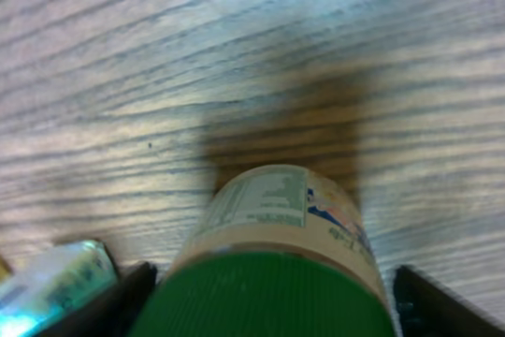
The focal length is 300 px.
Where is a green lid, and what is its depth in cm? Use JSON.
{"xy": [245, 294], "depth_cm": 5.9}
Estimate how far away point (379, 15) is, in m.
0.104
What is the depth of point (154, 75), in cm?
11.7
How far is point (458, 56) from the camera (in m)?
0.107
